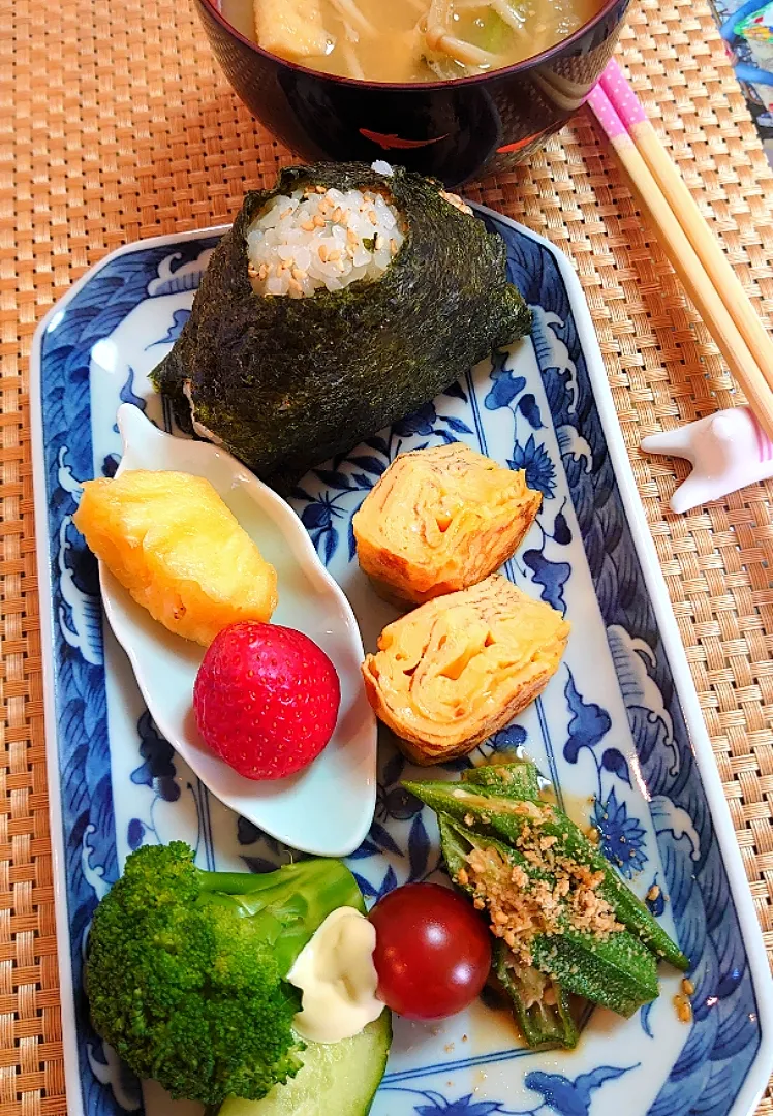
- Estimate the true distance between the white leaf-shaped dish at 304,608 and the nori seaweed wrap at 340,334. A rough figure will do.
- 6 cm.
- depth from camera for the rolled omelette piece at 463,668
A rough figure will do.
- 32 cm.
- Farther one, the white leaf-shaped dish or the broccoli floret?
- The white leaf-shaped dish.
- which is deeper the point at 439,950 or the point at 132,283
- The point at 132,283.
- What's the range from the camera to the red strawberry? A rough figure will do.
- 31 cm.
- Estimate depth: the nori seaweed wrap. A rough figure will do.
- 32 cm.
